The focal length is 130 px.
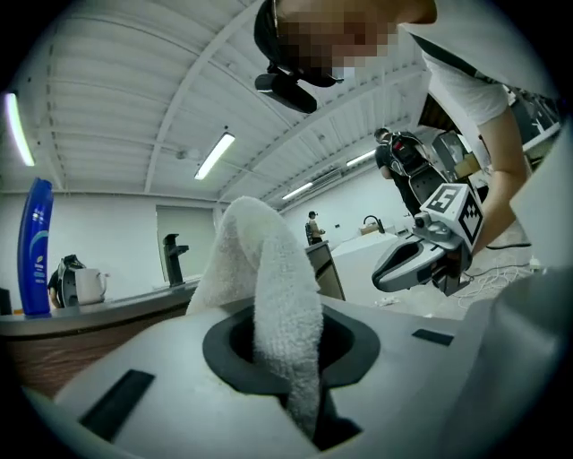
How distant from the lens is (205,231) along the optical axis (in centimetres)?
346.5

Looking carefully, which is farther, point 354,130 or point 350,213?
point 350,213

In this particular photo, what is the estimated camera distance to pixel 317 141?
2981mm

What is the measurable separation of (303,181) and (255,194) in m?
1.75

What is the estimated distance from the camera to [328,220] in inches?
208.24

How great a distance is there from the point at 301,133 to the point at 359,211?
358.8 cm

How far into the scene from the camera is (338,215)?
5071mm

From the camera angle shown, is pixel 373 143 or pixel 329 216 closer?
pixel 373 143

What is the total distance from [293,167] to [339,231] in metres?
2.99

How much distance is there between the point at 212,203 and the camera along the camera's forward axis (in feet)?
12.25

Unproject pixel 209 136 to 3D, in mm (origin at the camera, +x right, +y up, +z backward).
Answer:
(-1354, 1586, -1910)

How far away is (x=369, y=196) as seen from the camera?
4.48 meters

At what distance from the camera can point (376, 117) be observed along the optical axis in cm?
245.1

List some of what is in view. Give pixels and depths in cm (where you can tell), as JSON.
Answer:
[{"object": "cloth", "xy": [269, 288]}, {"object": "black tap", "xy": [172, 255], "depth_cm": 39.8}, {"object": "kettle", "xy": [90, 286]}]

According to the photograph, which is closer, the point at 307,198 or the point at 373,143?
the point at 373,143

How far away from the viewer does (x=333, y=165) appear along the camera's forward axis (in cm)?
429.8

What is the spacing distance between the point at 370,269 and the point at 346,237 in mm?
4146

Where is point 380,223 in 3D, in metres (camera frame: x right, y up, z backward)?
(1.246, 0.053, -1.623)
